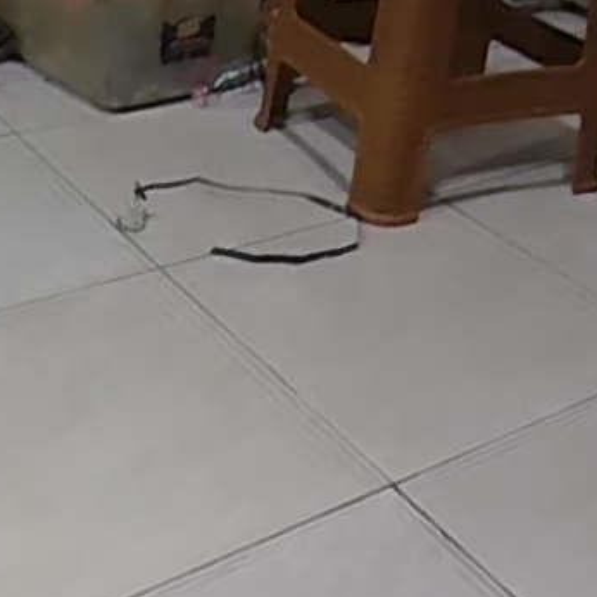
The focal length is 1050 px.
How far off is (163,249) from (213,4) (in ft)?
1.414

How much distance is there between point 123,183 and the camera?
124.6 cm

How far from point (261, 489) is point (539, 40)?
0.805 m

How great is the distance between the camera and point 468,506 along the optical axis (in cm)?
85.8

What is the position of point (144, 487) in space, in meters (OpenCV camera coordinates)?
(-0.126, 0.154, 0.856)

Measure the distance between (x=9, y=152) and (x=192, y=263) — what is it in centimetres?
32.9

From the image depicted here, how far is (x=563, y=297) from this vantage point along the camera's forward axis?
3.666 ft

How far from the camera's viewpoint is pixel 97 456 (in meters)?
0.864

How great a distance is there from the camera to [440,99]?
1189 millimetres

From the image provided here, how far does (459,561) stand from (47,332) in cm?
43.4

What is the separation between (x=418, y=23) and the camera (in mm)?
1120

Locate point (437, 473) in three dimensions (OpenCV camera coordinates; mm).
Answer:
(116, 147, 889)

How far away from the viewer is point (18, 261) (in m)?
1.091

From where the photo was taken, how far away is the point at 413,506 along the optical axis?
857mm

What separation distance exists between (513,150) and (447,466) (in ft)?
1.818

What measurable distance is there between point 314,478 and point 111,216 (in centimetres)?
45.9

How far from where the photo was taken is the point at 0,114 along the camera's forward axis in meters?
1.402

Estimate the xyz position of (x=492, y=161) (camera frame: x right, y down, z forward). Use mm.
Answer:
(245, -173, 1347)
